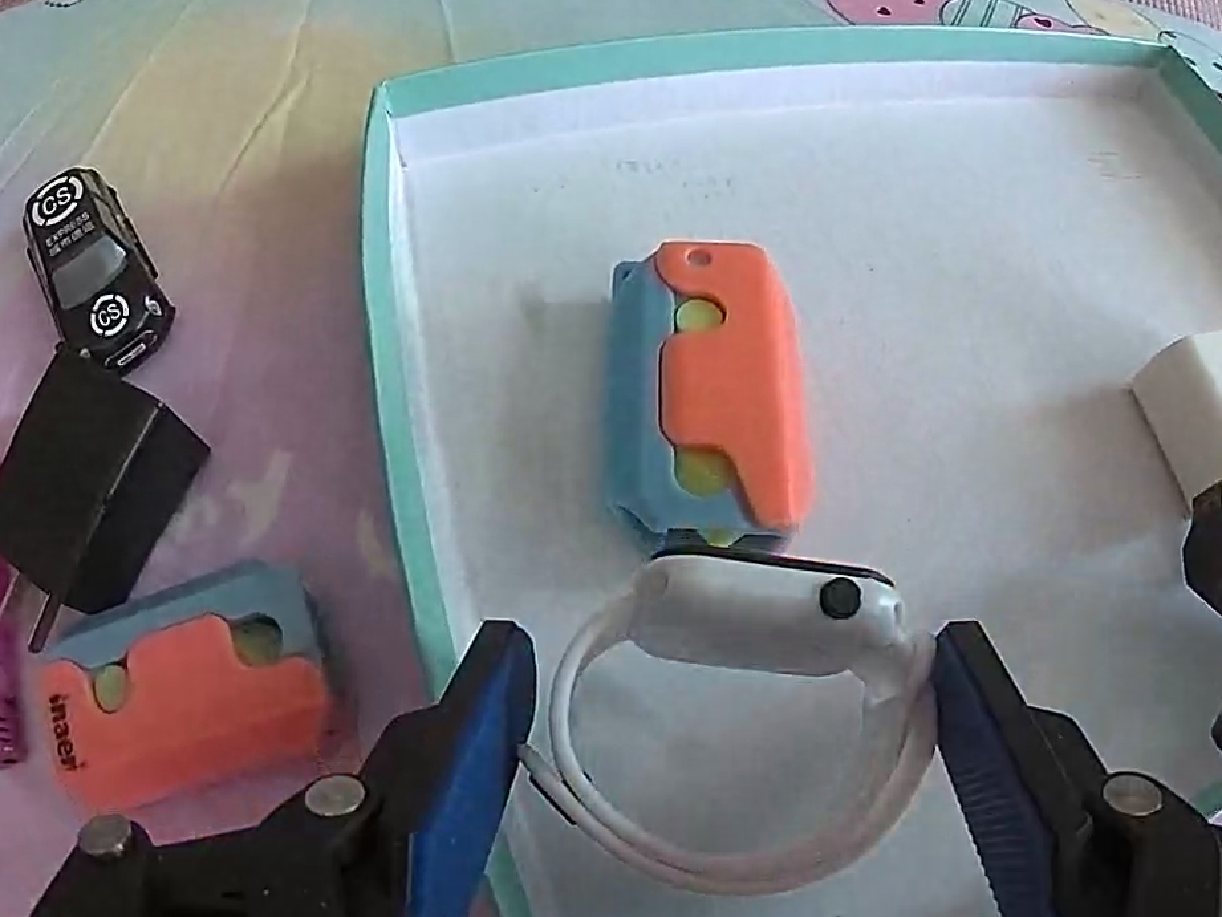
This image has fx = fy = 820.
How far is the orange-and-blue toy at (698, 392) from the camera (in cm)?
17.2
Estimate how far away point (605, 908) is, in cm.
13.6
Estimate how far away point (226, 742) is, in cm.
12.6
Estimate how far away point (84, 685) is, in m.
0.123
